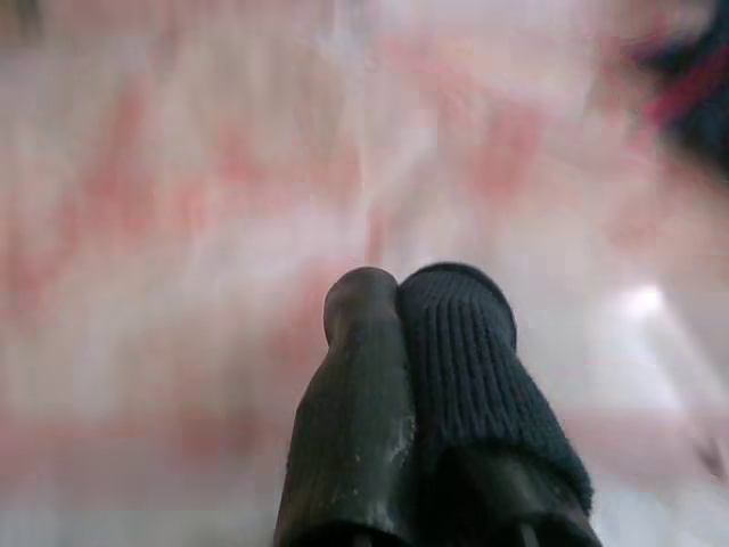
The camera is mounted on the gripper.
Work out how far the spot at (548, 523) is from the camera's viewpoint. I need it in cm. 7.9
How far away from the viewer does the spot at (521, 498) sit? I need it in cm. 8.2
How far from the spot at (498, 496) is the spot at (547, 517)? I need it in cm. 0.9
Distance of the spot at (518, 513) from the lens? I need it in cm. 8.0
